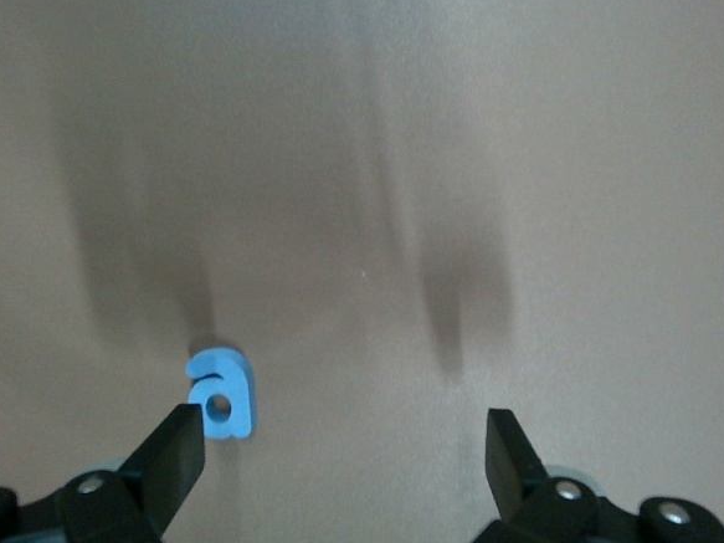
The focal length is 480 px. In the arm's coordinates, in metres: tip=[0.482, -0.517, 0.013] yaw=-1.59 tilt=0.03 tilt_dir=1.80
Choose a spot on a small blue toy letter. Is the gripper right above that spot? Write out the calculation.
Small blue toy letter: pixel (221, 374)
Going straight down, the gripper lands at: (351, 406)
Error right in the image ~ -0.047 m
Error up in the image ~ 0.015 m
Image right, in the arm's axes = (cos(yaw), sin(yaw)) = (cos(-1.59), sin(-1.59)) = (-0.019, -1.000)
Image up, in the arm's axes = (-sin(yaw), cos(yaw)) = (1.000, -0.019)
Move = error right * image right + error up * image up = -0.047 * (-0.019, -1.000) + 0.015 * (1.000, -0.019) = (0.016, 0.047) m
Goal = tip + move = (0.482, -0.517) + (0.016, 0.047) = (0.498, -0.470) m
Length of the move = sqrt(0.016**2 + 0.047**2) = 0.050 m
Lined up (within 0.02 m)? 0.050 >= 0.02, so no
